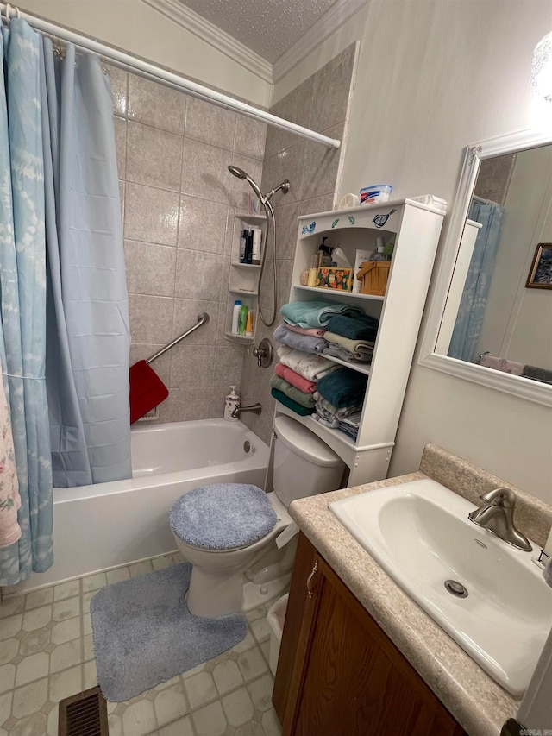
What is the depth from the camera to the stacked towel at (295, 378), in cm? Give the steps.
Edges: (275, 367), (315, 391)
Physical span across the view ~ 19.2 cm
Apparent span = sqrt((315 - 275)**2 + (391 - 367)**2) = 47 px
Focal length ~ 340 px
Depth = focal length * physical span / apparent span = 340 * 19.2 / 47 = 138.9 cm
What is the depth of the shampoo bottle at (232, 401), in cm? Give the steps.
Edges: (234, 386), (230, 420)
Physical span across the view ~ 23.6 cm
Apparent span = sqrt((234 - 230)**2 + (420 - 386)**2) = 34 px
Depth = focal length * physical span / apparent span = 340 * 23.6 / 34 = 236.0 cm
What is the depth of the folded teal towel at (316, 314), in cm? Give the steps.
Edges: (281, 315), (362, 312)
Physical span across the view ~ 31.6 cm
Apparent span = sqrt((362 - 281)**2 + (315 - 312)**2) = 81 px
Depth = focal length * physical span / apparent span = 340 * 31.6 / 81 = 132.6 cm
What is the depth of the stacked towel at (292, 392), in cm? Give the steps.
Edges: (270, 383), (314, 408)
Physical span across the view ~ 20.6 cm
Apparent span = sqrt((314 - 270)**2 + (408 - 383)**2) = 51 px
Depth = focal length * physical span / apparent span = 340 * 20.6 / 51 = 137.3 cm
